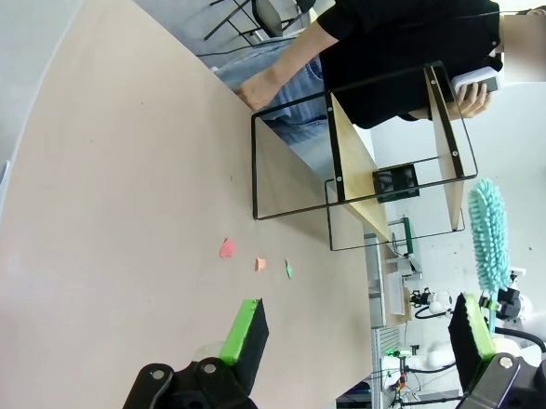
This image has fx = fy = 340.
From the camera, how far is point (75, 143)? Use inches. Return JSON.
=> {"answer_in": 11.4}
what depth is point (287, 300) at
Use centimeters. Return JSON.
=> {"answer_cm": 62.1}
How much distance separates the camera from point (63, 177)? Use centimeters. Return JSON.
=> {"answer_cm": 27.3}
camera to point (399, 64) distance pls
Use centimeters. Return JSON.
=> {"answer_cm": 66.6}
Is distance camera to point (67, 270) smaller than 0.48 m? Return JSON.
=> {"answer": true}
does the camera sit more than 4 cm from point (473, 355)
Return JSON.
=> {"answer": true}
